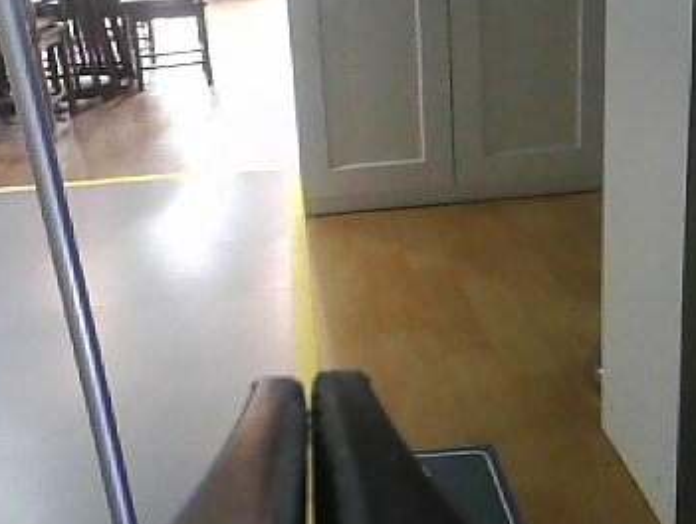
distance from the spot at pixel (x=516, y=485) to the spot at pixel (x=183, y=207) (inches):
73.2
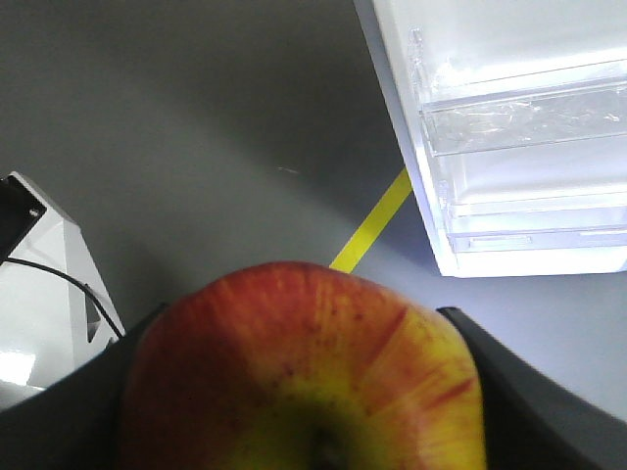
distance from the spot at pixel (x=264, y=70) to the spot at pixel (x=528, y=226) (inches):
44.6
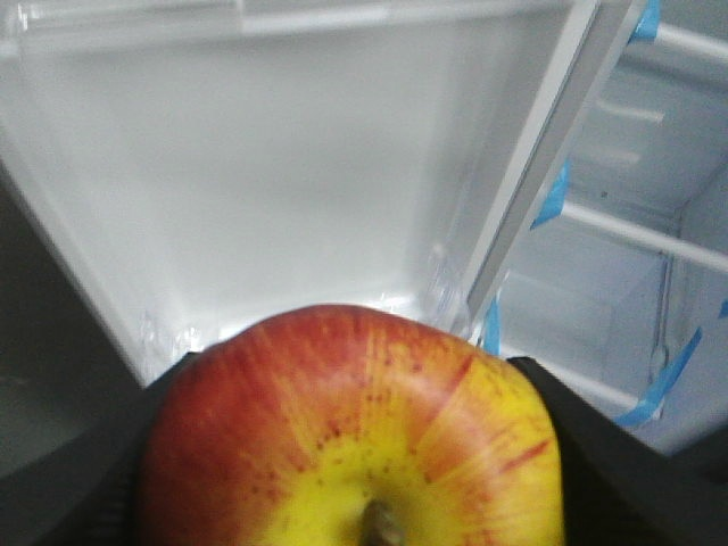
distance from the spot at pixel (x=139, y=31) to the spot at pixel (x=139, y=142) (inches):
2.9
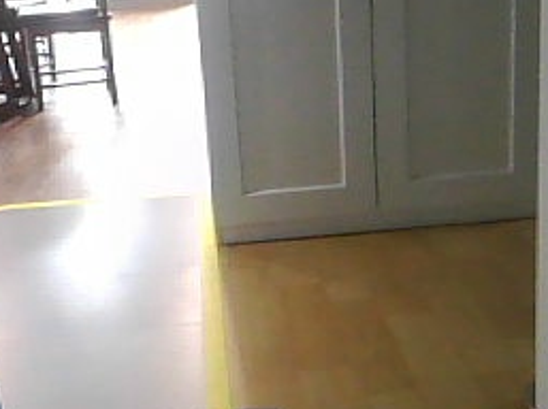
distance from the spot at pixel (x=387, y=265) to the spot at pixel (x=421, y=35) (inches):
25.5
